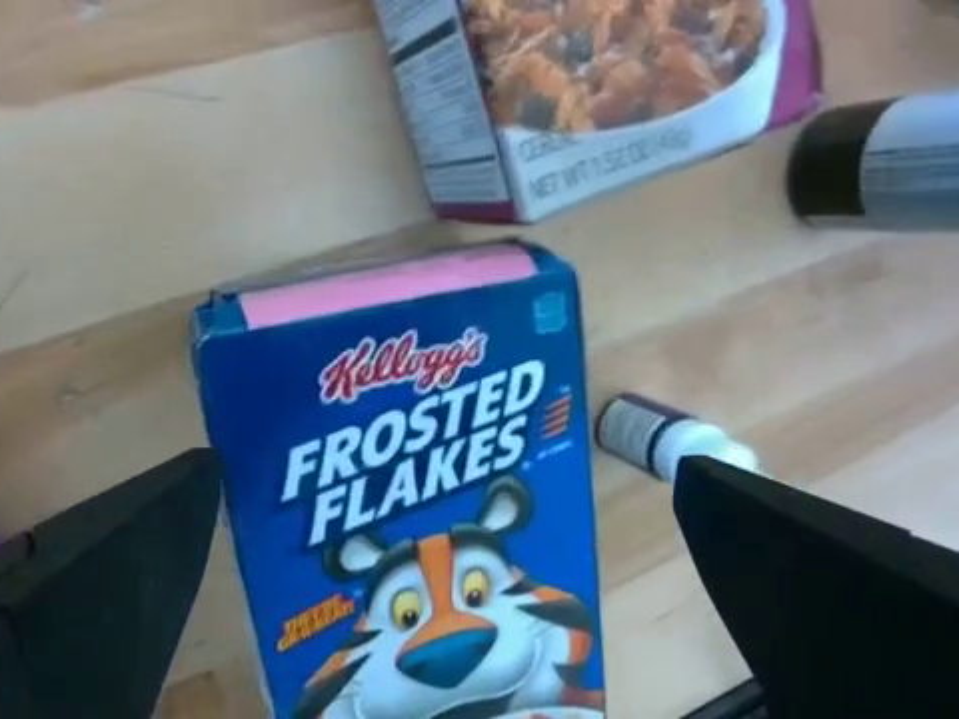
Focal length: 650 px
left/right + up/down from the gripper's centerline to the pink Raisin Bran carton near (570, 96)
I need it in centimetres.
right by 2.2, up by 6.1
Report the depth value at the pink Raisin Bran carton near (570, 96). I need it in centimetres. Leave out the unit.
11.4
